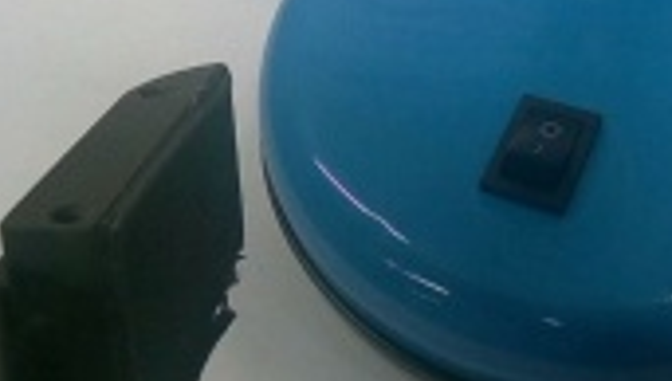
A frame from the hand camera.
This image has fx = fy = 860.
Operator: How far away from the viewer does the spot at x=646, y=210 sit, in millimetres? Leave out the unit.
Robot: 135
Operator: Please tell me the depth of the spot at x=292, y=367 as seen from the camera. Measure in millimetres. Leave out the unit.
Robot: 158
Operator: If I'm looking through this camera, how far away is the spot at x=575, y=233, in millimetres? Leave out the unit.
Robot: 136
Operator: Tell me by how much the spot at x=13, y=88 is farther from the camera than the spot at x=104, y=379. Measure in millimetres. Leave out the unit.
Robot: 132
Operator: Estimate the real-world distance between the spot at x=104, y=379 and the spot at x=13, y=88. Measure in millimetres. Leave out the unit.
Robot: 149
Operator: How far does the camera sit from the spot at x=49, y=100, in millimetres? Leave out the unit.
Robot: 205
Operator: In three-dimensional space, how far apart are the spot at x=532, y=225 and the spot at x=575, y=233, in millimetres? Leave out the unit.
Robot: 7
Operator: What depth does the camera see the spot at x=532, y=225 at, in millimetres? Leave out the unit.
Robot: 138
